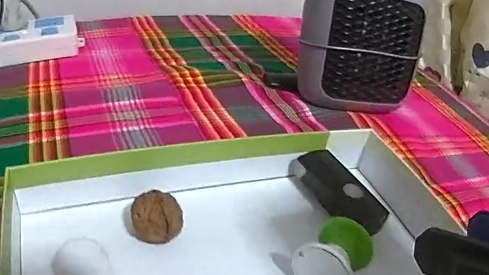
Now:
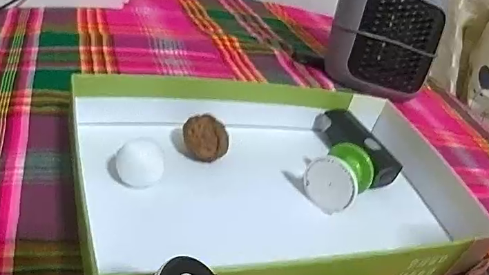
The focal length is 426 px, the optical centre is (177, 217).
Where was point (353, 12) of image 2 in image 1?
[320, 25]
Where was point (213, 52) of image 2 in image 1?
[173, 93]
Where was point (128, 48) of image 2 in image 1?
[80, 106]
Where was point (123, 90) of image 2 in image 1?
[65, 174]
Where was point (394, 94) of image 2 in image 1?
[378, 107]
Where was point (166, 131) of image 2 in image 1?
[117, 209]
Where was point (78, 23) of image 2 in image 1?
[29, 82]
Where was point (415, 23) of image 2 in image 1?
[391, 26]
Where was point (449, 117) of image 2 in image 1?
[443, 118]
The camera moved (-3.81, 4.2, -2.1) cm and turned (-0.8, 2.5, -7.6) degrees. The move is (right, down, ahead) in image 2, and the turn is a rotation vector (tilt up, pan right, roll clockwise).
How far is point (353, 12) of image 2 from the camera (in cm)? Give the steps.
Same point in image 1: (320, 25)
Lens distortion: too large to triangulate
Depth by eye: about 32.9 cm
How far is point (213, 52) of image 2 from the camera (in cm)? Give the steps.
Same point in image 1: (173, 93)
Lens distortion: too large to triangulate
Depth by eye: about 37.6 cm
